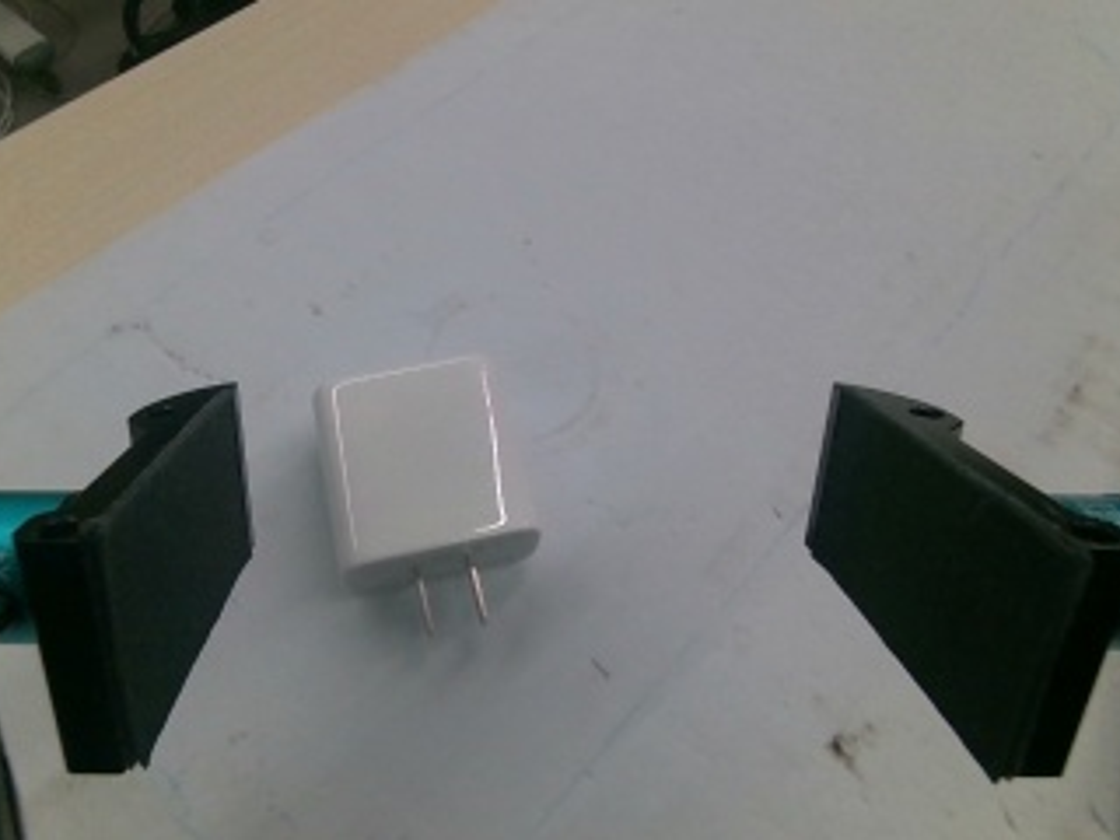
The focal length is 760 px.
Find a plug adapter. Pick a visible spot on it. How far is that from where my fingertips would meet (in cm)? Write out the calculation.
Where the fingertips would meet: at (527, 470), depth ~ 11.4 cm
Plug adapter: at (421, 481), depth ~ 17.4 cm
Forward = object depth - fingertip depth = 17.4 - 11.4 = 6.0 cm
Right of the fingertips ~ -1.9 cm
Down from the fingertips ~ 0.6 cm
Distance = sqrt(forward**2 + right**2 + down**2) = sqrt(6.0**2 + (-1.9)**2 + 0.6**2) = 6.3 cm
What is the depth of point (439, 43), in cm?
28.5
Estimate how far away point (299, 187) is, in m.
0.249
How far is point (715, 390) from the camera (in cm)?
21.8
